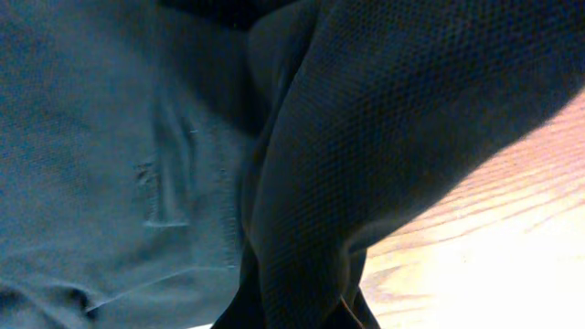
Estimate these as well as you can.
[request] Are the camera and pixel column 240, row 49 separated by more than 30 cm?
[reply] Nope
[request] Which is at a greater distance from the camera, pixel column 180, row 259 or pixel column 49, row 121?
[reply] Pixel column 180, row 259
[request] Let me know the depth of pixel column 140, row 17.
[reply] 10.7 cm
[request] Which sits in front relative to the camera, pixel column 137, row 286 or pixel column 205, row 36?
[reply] Pixel column 205, row 36
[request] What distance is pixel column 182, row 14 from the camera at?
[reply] 11.1 cm
